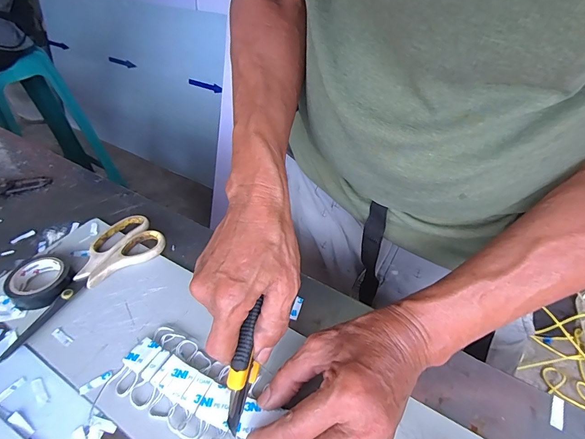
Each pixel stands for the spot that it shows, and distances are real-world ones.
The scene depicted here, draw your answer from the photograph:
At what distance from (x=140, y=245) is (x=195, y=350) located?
16.6 cm

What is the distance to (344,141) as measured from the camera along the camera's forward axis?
0.30 m

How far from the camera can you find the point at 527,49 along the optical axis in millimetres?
171

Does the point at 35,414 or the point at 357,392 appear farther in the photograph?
the point at 35,414

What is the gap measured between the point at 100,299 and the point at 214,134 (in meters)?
1.61

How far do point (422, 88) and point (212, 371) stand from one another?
0.27 m

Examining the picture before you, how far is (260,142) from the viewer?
0.29m

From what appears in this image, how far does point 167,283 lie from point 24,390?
14.0 centimetres

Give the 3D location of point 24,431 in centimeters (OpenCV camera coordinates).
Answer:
(-20.4, 16.1, 28.0)

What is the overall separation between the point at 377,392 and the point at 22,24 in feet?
4.94

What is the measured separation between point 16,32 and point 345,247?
1299 millimetres

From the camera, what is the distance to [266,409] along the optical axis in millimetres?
272

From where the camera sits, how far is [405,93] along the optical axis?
252mm

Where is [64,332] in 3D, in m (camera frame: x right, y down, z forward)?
(-0.212, 0.105, 0.338)

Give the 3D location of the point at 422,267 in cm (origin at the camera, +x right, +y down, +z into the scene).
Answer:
(15.8, 5.8, 42.9)

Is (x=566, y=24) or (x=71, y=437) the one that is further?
(x=71, y=437)

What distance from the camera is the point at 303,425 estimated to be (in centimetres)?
22.6

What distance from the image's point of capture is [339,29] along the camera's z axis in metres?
0.27

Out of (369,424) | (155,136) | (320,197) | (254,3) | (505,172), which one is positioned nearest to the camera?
(369,424)

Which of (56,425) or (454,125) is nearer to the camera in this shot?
(454,125)

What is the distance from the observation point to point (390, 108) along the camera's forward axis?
258 mm

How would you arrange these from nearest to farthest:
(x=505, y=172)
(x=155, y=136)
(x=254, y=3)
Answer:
(x=505, y=172) < (x=254, y=3) < (x=155, y=136)

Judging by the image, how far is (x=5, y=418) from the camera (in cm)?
28.8
